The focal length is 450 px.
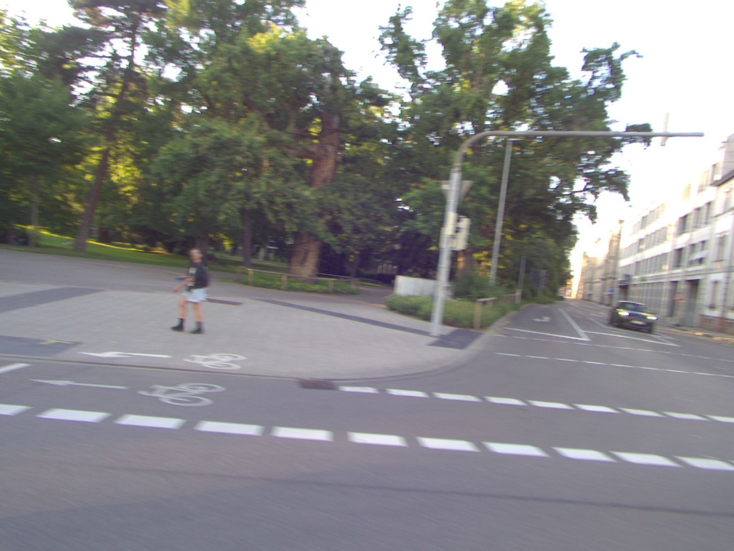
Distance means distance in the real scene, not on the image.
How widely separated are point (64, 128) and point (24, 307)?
20713 millimetres

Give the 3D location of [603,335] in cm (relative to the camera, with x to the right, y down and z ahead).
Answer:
(969, 238, 1828)

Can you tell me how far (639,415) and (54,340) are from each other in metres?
8.84

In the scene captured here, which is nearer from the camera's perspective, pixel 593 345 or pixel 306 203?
pixel 593 345

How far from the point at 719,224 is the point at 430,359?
132 ft

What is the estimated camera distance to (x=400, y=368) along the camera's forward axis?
25.8ft

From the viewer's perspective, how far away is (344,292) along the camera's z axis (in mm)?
25099

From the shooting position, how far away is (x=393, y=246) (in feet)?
211

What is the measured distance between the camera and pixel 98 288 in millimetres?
13456

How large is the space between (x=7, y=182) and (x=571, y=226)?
42.7 m

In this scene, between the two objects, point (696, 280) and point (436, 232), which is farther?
point (696, 280)

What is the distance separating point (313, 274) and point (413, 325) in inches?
508

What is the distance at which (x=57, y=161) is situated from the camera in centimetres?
2590

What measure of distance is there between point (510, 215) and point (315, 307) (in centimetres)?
2020

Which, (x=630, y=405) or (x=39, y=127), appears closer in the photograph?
(x=630, y=405)

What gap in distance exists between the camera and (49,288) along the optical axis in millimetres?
12102

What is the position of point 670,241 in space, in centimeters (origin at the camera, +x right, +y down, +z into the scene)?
(3559, -383, 5245)

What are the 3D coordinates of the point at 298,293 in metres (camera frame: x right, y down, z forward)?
(-3.29, 0.83, 22.00)

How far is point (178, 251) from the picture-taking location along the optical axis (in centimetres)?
5708

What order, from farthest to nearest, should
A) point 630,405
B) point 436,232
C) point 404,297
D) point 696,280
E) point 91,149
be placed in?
point 696,280
point 91,149
point 404,297
point 436,232
point 630,405

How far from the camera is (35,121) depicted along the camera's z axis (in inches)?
1014

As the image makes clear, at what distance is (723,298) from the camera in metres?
34.1

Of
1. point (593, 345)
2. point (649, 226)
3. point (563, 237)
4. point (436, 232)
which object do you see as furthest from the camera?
point (649, 226)
